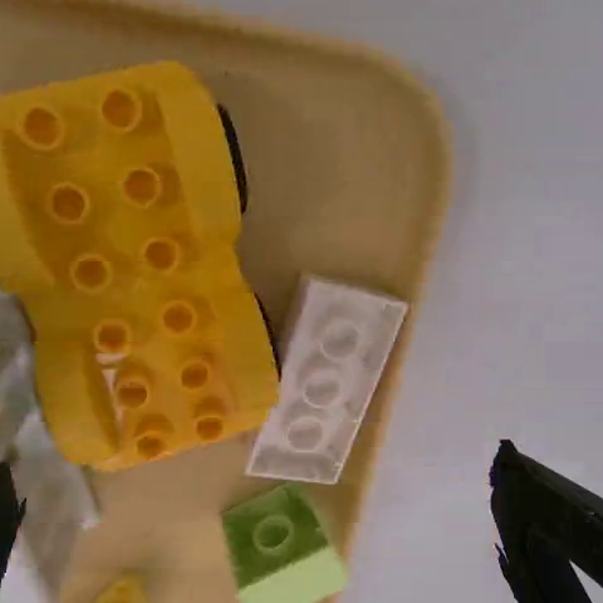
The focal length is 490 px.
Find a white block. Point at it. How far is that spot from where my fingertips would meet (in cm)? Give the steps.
Where the fingertips would meet: pixel (255, 484), depth ≈ 9.5 cm
White block: pixel (305, 400), depth ≈ 15.2 cm
Ahead = object depth - fingertip depth = 15.2 - 9.5 = 5.7 cm
Right of the fingertips ≈ 1.6 cm
Down from the fingertips ≈ -0.5 cm
Distance = √(ahead² + right² + down²) = √(5.7² + 1.6² + (-0.5)²) = 5.9 cm
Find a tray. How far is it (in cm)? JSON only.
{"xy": [343, 165], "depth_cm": 14.2}
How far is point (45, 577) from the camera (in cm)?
12.4
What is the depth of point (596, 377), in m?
0.198
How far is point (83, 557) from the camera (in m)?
0.168
